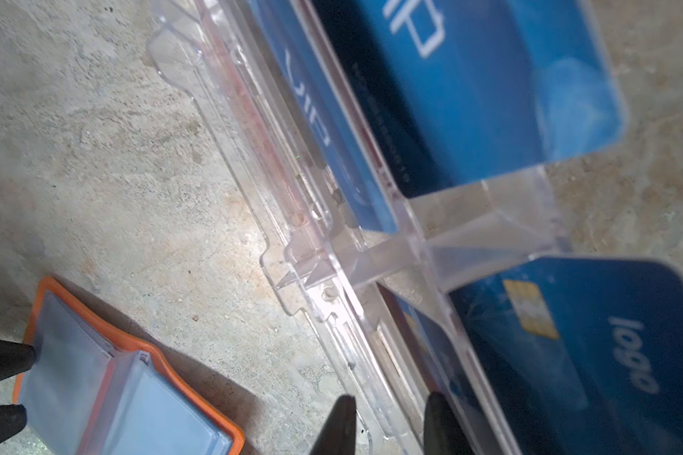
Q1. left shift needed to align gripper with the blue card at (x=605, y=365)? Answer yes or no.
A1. No.

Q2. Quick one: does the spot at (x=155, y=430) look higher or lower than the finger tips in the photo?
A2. The spot at (x=155, y=430) is lower in the photo.

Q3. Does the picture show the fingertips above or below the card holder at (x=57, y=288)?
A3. In the picture, the fingertips are below the card holder at (x=57, y=288).

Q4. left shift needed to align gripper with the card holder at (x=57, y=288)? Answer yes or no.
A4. Yes.

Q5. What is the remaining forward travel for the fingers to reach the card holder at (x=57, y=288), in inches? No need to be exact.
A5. About 4 inches, forward only.

